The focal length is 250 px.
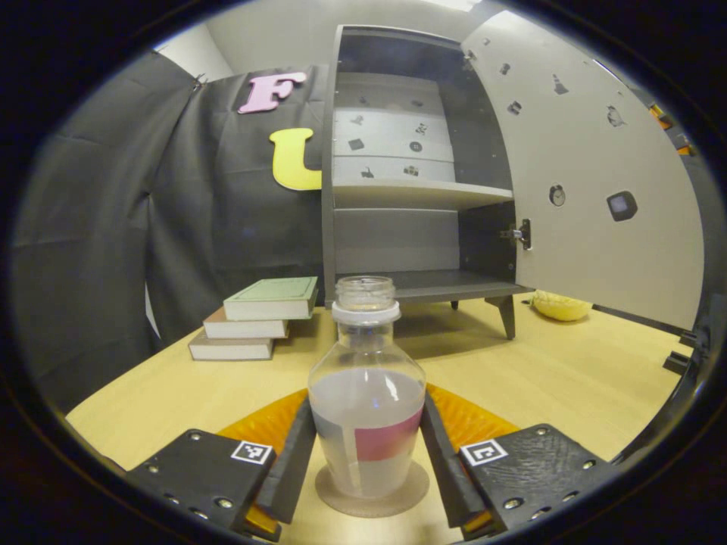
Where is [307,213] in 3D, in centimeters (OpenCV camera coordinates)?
(-19.7, -23.3, 80.5)

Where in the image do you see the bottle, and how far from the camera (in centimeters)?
(367, 409), 9.1 centimeters

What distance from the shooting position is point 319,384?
0.338 ft

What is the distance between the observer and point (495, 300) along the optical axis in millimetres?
444

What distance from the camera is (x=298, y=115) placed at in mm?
795

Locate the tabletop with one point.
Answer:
(566,378)

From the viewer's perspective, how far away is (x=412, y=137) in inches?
25.45

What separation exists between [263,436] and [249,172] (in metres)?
0.941

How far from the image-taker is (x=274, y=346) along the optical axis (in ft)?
1.564

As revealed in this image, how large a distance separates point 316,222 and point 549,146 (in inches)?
28.73

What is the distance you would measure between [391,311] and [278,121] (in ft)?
3.514

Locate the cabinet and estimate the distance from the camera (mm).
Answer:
[407, 174], 657 mm

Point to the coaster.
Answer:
[374,506]

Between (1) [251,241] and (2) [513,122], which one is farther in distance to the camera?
(1) [251,241]

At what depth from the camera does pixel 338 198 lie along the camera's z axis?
1.539ft

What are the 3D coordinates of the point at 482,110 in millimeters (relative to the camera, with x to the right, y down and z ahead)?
(303, -478, 427)

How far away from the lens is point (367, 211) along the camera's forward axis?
25.41 inches

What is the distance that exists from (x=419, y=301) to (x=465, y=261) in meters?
0.353

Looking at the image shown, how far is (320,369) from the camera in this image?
0.109m

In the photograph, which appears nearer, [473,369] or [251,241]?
[473,369]
